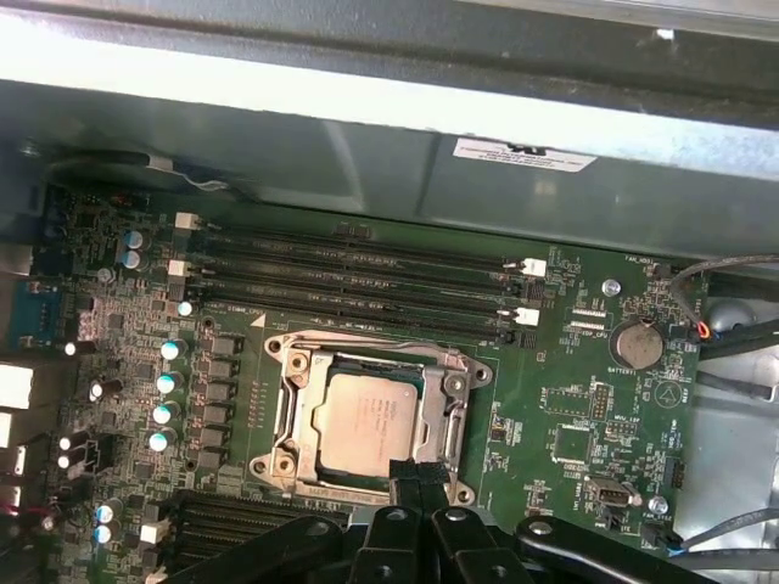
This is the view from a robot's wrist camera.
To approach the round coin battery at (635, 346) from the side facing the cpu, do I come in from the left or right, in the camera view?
left

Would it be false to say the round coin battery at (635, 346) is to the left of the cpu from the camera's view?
yes

